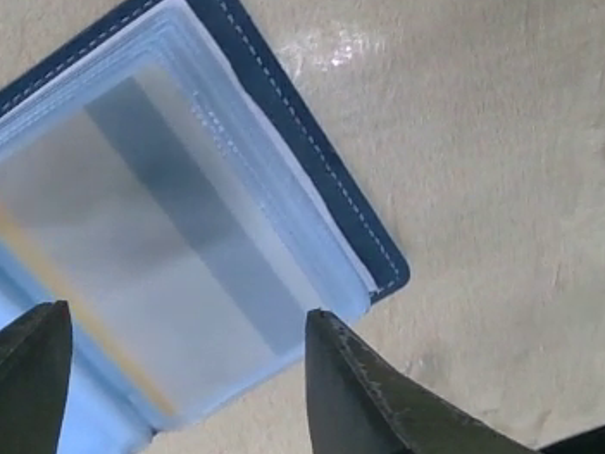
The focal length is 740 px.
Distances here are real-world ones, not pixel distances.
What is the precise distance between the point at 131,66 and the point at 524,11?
96mm

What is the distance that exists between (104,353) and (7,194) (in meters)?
0.050

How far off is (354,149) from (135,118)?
5.6 cm

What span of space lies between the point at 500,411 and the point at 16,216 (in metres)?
0.165

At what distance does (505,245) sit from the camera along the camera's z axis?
0.217 metres

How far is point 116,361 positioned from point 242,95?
7.7 cm

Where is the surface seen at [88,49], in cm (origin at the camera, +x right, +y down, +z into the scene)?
(-4.7, -3.9, 15.8)

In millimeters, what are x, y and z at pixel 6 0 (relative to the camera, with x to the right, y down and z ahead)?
(-64, -48, 151)

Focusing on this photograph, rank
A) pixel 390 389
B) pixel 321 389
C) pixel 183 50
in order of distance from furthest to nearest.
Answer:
1. pixel 183 50
2. pixel 321 389
3. pixel 390 389

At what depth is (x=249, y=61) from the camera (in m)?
0.169

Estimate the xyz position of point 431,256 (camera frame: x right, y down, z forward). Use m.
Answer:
(0.035, 0.008, 0.212)

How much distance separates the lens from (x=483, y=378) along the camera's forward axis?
0.240 m

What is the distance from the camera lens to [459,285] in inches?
8.64

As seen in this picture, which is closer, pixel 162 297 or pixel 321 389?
pixel 321 389

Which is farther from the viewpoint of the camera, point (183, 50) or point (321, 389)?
point (183, 50)

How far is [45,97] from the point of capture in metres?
0.159

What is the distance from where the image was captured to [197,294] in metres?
0.189

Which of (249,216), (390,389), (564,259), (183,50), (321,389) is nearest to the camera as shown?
(390,389)

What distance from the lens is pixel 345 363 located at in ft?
0.367

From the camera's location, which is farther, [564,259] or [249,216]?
[564,259]

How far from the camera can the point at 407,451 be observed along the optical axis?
8.2 centimetres

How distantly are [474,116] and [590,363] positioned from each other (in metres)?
0.101

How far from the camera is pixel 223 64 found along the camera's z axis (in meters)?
0.167
